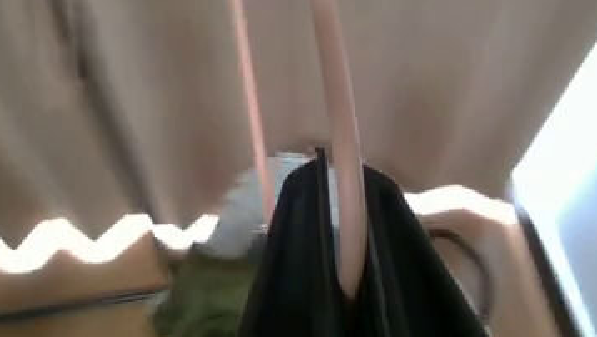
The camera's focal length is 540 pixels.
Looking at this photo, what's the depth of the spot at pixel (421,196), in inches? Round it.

53

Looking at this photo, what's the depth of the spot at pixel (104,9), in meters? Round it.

0.84

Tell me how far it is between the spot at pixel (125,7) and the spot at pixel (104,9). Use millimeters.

33

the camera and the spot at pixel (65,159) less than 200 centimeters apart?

yes

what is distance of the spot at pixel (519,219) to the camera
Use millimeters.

1308

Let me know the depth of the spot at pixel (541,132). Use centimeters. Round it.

117

